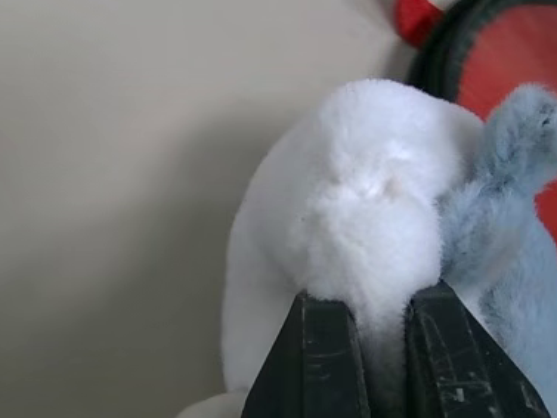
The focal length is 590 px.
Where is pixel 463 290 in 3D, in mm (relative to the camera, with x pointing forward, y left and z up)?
(91, -29, -13)

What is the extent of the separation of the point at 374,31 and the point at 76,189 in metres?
0.103

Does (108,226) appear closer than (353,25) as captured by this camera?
Yes

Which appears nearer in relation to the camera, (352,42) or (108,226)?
(108,226)

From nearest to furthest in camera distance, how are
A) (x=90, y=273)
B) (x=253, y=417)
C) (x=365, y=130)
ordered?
(x=253, y=417)
(x=365, y=130)
(x=90, y=273)

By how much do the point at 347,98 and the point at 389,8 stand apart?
4.05 inches

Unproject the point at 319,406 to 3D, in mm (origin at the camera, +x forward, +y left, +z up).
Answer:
(62, -4, -21)

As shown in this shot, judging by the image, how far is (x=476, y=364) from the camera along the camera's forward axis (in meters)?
0.067

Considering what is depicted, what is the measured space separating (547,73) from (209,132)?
0.374 ft

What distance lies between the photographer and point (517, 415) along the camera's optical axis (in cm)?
6.1

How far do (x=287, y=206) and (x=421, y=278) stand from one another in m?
0.026

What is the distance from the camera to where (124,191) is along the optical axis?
0.136 m

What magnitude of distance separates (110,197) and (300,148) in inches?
2.13

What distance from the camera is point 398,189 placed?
0.087m

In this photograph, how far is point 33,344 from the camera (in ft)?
0.375

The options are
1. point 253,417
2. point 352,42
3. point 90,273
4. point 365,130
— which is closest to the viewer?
point 253,417

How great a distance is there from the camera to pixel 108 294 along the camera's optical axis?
124 millimetres

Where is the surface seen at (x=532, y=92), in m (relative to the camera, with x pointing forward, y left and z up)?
(0.088, -0.039, 0.018)

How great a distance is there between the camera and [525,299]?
0.094 meters

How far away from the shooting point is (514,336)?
0.092m

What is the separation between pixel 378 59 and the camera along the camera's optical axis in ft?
0.580

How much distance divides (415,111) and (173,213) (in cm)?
6.3

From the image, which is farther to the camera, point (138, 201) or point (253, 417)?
point (138, 201)
